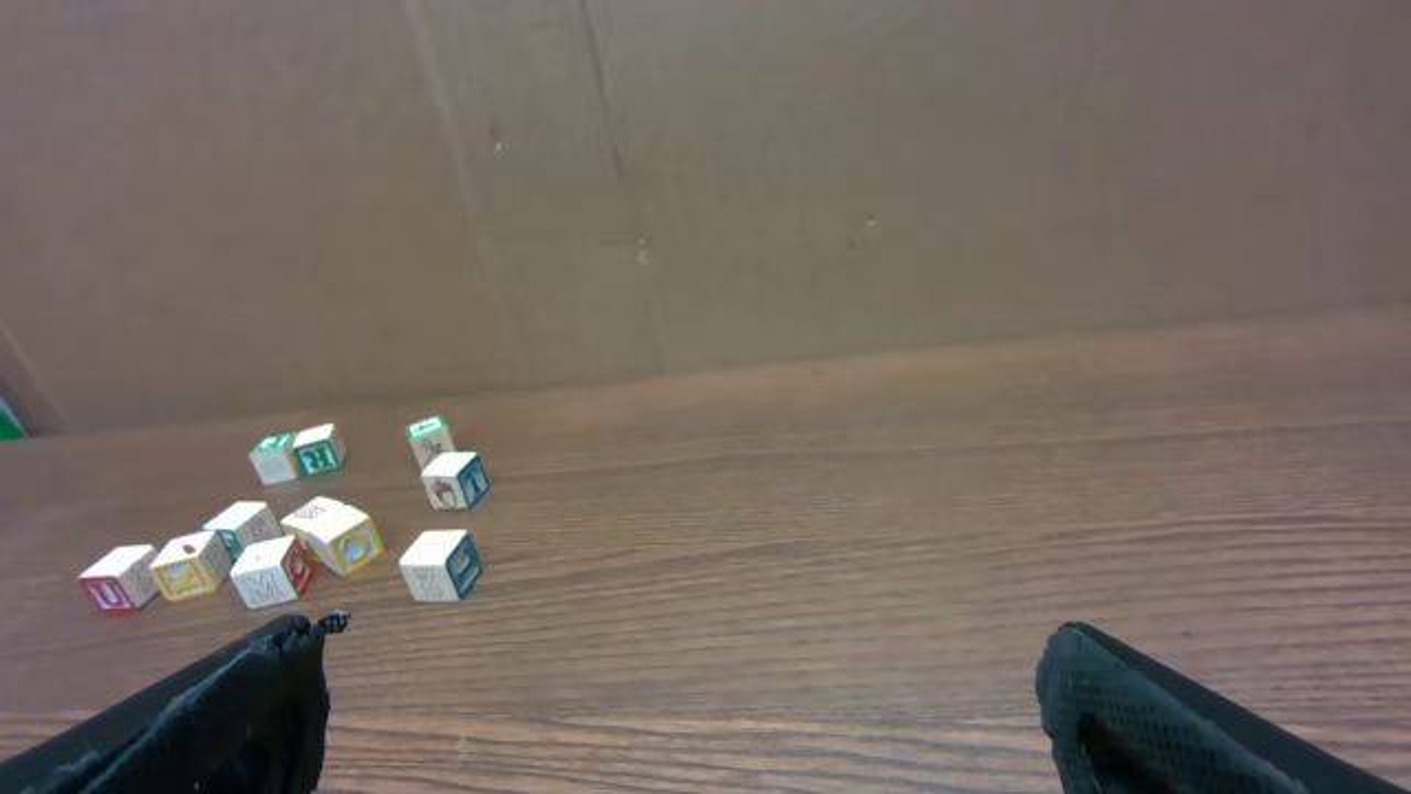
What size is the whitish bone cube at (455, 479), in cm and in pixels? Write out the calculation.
True size ≈ 4.3 cm
Endpoints: (446, 452), (465, 509)
Size in the image = √((465 - 446)² + (509 - 452)²) = 60 px
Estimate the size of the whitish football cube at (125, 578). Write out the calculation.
True size ≈ 4.1 cm
Endpoints: (107, 553), (144, 602)
Size in the image = √((144 - 107)² + (602 - 553)²) = 61 px
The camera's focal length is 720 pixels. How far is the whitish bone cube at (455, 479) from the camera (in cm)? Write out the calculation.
Depth = focal length · true size / size in the image = 720 · 4.3 / 60 = 51.6 cm
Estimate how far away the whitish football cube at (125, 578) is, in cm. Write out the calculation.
Depth = focal length · true size / size in the image = 720 · 4.1 / 61 = 48.4 cm
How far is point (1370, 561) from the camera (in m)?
0.32
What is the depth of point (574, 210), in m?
0.60
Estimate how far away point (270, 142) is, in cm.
62.7
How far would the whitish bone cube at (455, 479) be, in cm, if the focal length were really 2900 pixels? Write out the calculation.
Depth = focal length · true size / size in the image = 2900 · 4.3 / 60 = 207.8 cm
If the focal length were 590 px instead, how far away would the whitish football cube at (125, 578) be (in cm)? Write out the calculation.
Depth = focal length · true size / size in the image = 590 · 4.1 / 61 = 39.7 cm
